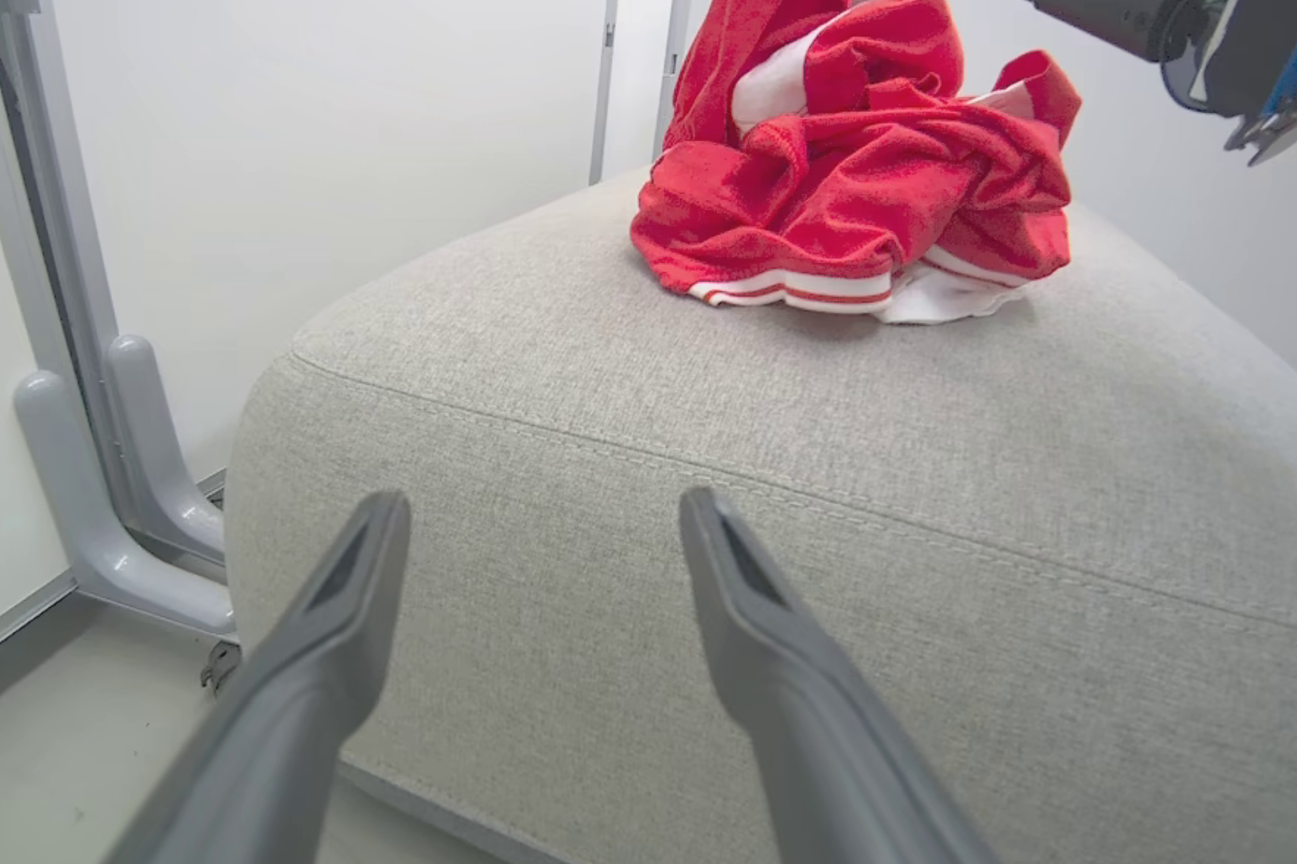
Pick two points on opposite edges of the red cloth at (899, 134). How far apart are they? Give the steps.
Real size: about 17.5 cm
Opposite edges: (673, 119), (1060, 145)
Apparent size = sqrt((1060 - 673)^2 + (145 - 119)^2) = 388 px
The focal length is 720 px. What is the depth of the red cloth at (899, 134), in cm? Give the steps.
Distance = focal length * real size / apparent size = 720 * 17.5 / 388 = 32.5 cm
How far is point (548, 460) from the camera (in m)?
0.287
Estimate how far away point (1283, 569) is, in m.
0.223
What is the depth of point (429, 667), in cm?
32.9
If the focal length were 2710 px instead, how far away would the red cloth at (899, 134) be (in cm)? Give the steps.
Distance = focal length * real size / apparent size = 2710 * 17.5 / 388 = 122.2 cm
